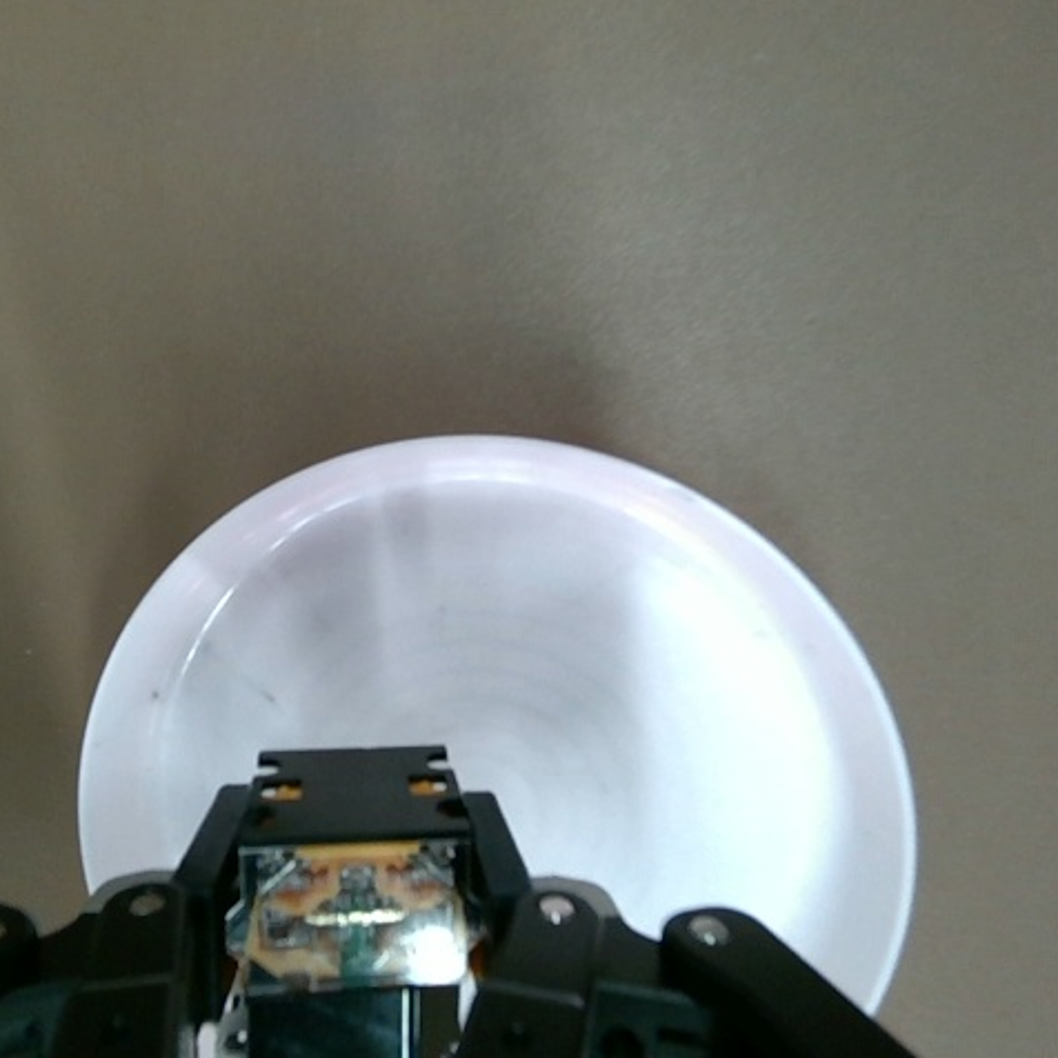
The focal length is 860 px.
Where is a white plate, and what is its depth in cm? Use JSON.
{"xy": [539, 607], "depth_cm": 19.2}
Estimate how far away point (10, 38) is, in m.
0.191
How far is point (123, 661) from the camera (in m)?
0.196
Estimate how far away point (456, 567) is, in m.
0.191
